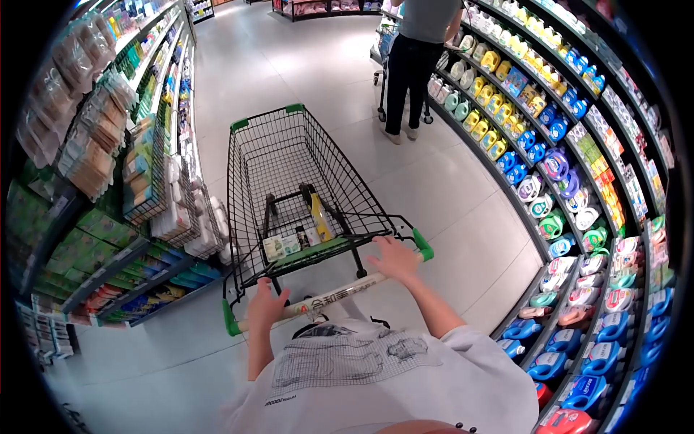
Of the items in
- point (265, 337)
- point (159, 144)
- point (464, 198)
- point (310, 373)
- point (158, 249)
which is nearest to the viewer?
point (310, 373)

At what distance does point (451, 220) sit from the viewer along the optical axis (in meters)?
1.648

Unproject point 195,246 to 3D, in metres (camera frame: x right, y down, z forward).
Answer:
(-0.632, 0.119, 0.773)

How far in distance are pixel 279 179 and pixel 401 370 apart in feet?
3.479

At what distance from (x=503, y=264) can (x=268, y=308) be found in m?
1.877

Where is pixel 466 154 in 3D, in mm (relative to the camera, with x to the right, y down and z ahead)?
(1235, -656, 1981)

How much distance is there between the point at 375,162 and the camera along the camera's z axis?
1743 millimetres

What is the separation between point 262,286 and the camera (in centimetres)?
45.5

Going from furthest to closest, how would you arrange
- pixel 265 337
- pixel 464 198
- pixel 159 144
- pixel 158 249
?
pixel 464 198
pixel 158 249
pixel 159 144
pixel 265 337

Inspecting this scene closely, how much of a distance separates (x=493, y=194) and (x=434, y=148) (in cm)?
74.8

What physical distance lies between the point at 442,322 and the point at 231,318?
0.454 m

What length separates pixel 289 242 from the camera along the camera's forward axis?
96.3cm

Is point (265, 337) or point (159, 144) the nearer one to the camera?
point (265, 337)

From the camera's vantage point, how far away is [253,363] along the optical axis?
0.335 m

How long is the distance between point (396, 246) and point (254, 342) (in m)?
0.372

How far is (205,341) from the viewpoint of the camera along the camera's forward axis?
3.938ft

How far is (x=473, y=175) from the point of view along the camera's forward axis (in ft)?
6.137

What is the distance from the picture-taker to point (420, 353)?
0.240 m

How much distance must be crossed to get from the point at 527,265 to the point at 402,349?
2124 mm

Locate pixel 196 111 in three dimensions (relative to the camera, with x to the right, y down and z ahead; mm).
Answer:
(-1781, -1269, 1974)

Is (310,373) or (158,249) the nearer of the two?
(310,373)

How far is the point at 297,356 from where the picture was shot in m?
0.263
